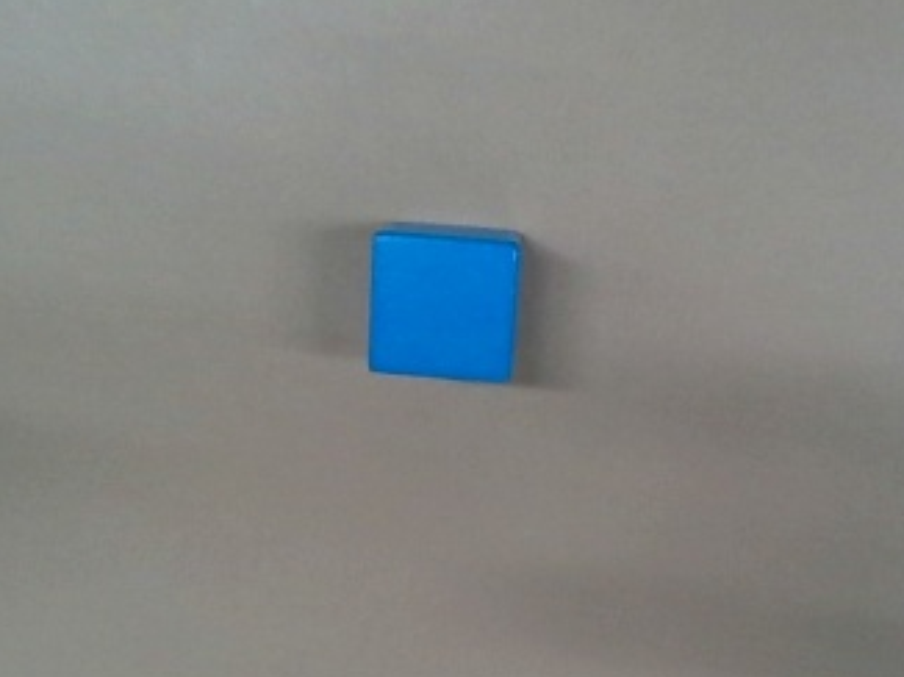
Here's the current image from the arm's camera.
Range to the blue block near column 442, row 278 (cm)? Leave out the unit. 36.9
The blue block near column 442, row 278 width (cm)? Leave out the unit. 5.0
